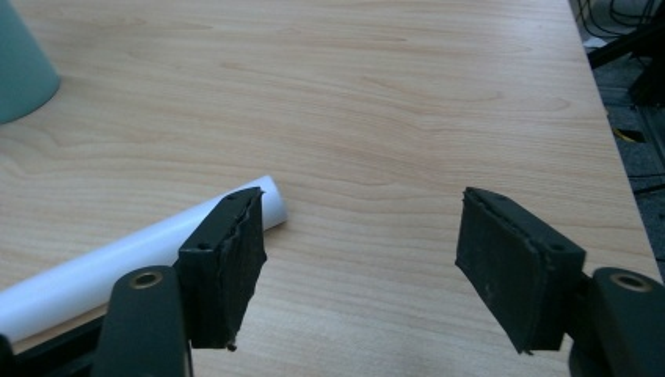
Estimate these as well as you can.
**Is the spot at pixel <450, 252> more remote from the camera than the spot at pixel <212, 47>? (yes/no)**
No

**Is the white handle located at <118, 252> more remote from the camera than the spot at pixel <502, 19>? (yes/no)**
No

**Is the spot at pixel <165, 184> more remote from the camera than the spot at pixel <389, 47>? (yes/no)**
No

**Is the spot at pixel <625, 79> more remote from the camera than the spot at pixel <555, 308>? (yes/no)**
Yes

